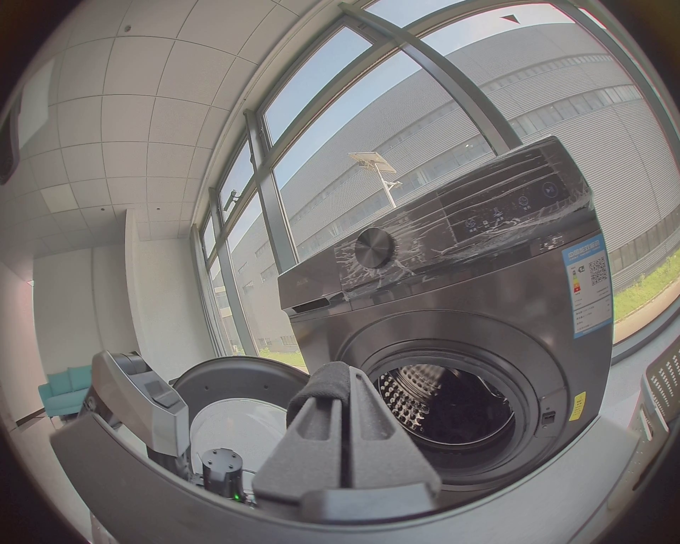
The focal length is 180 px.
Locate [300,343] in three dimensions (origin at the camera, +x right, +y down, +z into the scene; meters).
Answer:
(-0.095, 0.171, 0.420)

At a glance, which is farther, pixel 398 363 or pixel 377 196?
pixel 377 196

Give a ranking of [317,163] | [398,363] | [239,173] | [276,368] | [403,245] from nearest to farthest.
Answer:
[403,245]
[398,363]
[276,368]
[317,163]
[239,173]

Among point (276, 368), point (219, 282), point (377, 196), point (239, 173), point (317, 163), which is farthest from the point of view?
point (219, 282)

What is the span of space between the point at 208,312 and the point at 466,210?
12.124ft

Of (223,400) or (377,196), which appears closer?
(223,400)

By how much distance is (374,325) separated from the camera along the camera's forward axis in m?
0.297

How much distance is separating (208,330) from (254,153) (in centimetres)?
306.1

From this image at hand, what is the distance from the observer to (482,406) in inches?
13.72

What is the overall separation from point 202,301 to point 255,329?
1.713 m

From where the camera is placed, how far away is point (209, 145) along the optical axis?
173.9 cm

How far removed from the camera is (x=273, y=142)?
1.472 meters

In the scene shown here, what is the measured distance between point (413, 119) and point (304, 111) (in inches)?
33.69

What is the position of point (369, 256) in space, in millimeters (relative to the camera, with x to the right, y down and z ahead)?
(41, -22, 257)

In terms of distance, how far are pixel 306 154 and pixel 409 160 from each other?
84.6cm

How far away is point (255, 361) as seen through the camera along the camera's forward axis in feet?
1.095

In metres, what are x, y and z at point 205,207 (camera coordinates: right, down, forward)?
(-2.507, -1.198, 2.836)

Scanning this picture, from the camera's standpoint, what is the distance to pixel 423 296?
23.1 cm

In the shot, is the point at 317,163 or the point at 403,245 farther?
the point at 317,163

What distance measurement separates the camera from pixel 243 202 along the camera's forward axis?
6.262 ft

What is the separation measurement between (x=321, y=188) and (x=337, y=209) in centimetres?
23.0

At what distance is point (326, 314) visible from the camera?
1.147 ft

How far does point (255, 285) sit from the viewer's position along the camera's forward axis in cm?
193.9
